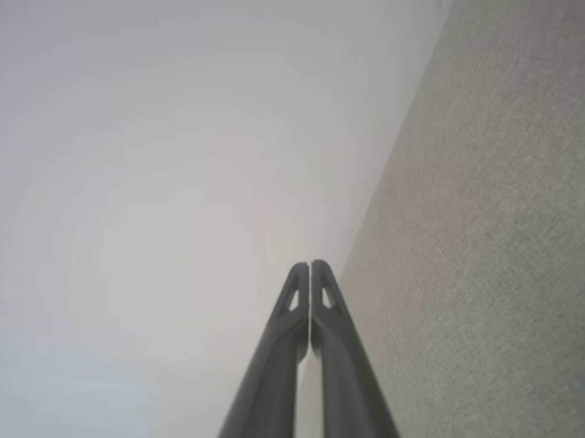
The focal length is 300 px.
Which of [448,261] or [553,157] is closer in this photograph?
[553,157]

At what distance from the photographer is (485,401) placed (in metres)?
0.18

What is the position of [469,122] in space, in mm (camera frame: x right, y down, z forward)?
(142, -78, 231)

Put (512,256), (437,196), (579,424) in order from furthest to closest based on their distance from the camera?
(437,196)
(512,256)
(579,424)

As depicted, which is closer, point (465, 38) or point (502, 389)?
point (502, 389)

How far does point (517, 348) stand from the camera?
0.16m

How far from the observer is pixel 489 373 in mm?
175

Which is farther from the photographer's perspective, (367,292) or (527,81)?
(367,292)

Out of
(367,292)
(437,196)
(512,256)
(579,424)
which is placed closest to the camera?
(579,424)

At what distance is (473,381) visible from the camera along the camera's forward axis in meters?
0.19

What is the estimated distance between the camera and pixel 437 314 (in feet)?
0.76

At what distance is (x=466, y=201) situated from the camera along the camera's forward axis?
0.22 metres

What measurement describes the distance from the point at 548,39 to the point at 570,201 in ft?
0.34

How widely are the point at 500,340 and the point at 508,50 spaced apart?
19.6 centimetres

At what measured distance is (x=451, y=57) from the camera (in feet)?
0.93

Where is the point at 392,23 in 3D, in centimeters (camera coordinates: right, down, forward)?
(16.8, -33.0, 48.8)

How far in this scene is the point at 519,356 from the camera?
0.16 metres

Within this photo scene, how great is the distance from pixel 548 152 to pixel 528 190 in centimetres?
2.2

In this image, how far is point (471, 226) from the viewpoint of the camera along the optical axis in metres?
0.21

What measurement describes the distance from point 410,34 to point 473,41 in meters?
0.30

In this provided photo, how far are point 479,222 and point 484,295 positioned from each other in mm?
50

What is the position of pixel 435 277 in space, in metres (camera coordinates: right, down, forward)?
(0.119, 0.049, 0.243)
